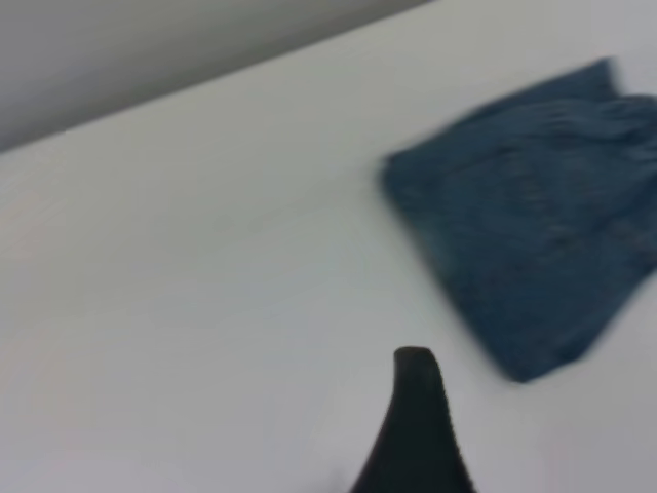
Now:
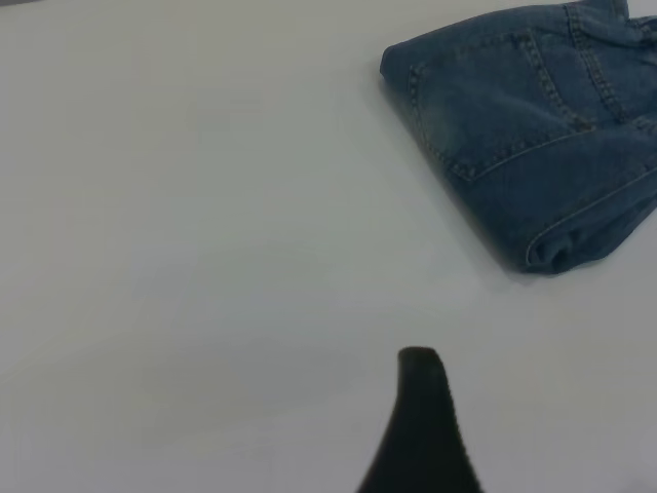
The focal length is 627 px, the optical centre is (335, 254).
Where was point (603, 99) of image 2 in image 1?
[586, 203]
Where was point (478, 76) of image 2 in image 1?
[468, 191]
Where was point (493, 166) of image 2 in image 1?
[486, 287]
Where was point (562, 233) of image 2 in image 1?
[549, 355]
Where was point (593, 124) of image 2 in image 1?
[577, 236]
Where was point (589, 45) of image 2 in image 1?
[572, 147]
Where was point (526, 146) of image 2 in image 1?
[515, 266]
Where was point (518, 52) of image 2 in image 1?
[507, 164]
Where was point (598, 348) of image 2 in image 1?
[586, 448]
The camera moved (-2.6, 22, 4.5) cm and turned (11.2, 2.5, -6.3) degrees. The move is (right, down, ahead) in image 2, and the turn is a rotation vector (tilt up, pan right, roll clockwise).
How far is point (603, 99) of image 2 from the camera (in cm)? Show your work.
Same point in image 1: (586, 203)
Lens distortion: small
With the camera's turn undone = (586, 203) rotated by (-11.2, -2.5, 6.3) degrees = (554, 352)
Shift in y = 352 − 99 = 253 px
Pixels from centre = 352 − 254 = 98 px
Depth = (focal length × move down − pixels from centre × move ahead) / shift = (627 × 22 − 98 × 4.5) / 253 = (13794 − 441) / 253 = 13353 / 253 = 52.8 cm
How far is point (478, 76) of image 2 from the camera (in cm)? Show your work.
Same point in image 1: (468, 191)
Lens distortion: small
With the camera's turn undone = (468, 191) rotated by (-11.2, -2.5, 6.3) degrees = (439, 327)
Shift in y = 327 − 76 = 251 px
Pixels from centre = 327 − 254 = 73 px
Depth = (focal length × move down − pixels from centre × move ahead) / shift = (627 × 22 − 73 × 4.5) / 251 = (13794 − 328.5) / 251 = 13465.5 / 251 = 53.6 cm
